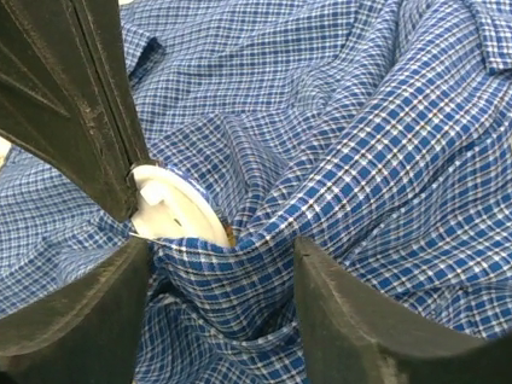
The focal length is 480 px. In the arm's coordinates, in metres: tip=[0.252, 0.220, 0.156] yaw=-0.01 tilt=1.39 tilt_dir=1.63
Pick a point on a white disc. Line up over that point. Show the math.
White disc: pixel (173, 210)
Spot straight below the gripper: (219, 248)
Error right in the picture ~ -0.006 m
Error up in the picture ~ 0.006 m
Picture right, in the arm's axes = (cos(yaw), sin(yaw)) = (cos(-0.01), sin(-0.01)) = (1.000, -0.010)
Picture up, in the arm's axes = (-sin(yaw), cos(yaw)) = (0.010, 1.000)
Move = error right * picture right + error up * picture up = -0.006 * (1.000, -0.010) + 0.006 * (0.010, 1.000) = (-0.006, 0.006) m
Goal = tip + move = (0.252, 0.220) + (-0.006, 0.006) = (0.246, 0.226) m
Length of the move = sqrt((-0.006)**2 + 0.006**2) = 0.008 m
Lined up before the move (within 0.02 m)? 0.008 < 0.02, so yes
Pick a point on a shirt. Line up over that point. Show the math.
Shirt: pixel (356, 172)
Spot straight below the gripper: (219, 248)
Error right in the picture ~ 0.044 m
Error up in the picture ~ 0.028 m
Picture right, in the arm's axes = (cos(yaw), sin(yaw)) = (cos(-0.01), sin(-0.01)) = (1.000, -0.010)
Picture up, in the arm's axes = (-sin(yaw), cos(yaw)) = (0.010, 1.000)
Move = error right * picture right + error up * picture up = 0.044 * (1.000, -0.010) + 0.028 * (0.010, 1.000) = (0.044, 0.028) m
Goal = tip + move = (0.252, 0.220) + (0.044, 0.028) = (0.296, 0.248) m
Length of the move = sqrt(0.044**2 + 0.028**2) = 0.052 m
Lined up before the move (within 0.02 m)? 0.052 >= 0.02, so no
